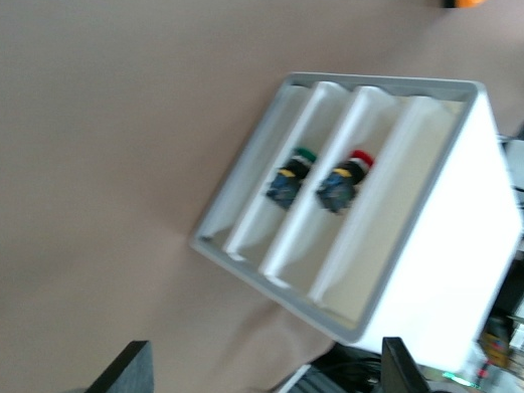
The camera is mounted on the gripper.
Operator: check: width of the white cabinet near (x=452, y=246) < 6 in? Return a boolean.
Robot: false
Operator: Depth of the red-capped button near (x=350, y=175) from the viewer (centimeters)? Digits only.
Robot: 45.1
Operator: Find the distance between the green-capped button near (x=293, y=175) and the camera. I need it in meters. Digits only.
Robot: 0.481
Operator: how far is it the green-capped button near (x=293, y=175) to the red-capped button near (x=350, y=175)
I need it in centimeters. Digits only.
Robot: 7.3
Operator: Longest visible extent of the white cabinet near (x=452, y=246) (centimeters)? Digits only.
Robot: 43.6
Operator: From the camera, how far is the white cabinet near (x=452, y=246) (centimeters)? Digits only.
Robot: 42.2
